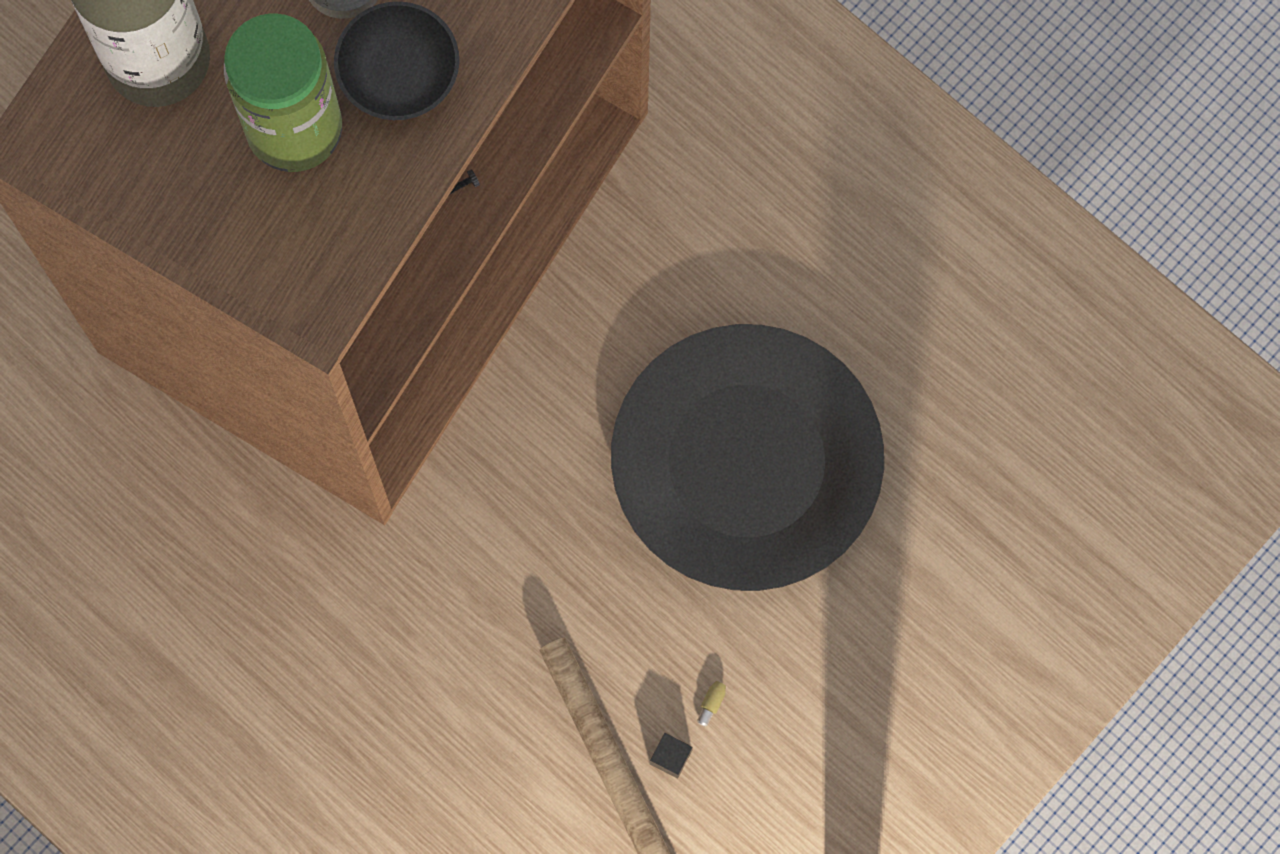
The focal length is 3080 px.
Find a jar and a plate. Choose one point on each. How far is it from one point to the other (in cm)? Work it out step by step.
Jar: pixel (283, 92), depth ≈ 204.8 cm
Plate: pixel (747, 457), depth ≈ 268.3 cm
Difference across the image ≈ 41.3 cm
Depth difference = 268.3 - 204.8 = 63.5 cm
Straight-line distance = √(difference across the image² + depth difference²) = √(41.3² + 63.5²) = 75.7 cm
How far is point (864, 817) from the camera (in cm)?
261.6
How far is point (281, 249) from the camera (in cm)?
217.5
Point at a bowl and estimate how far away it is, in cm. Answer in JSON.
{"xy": [396, 60], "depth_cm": 220.4}
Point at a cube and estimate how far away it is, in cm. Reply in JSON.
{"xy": [671, 755], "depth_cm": 260.0}
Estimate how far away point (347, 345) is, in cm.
216.3
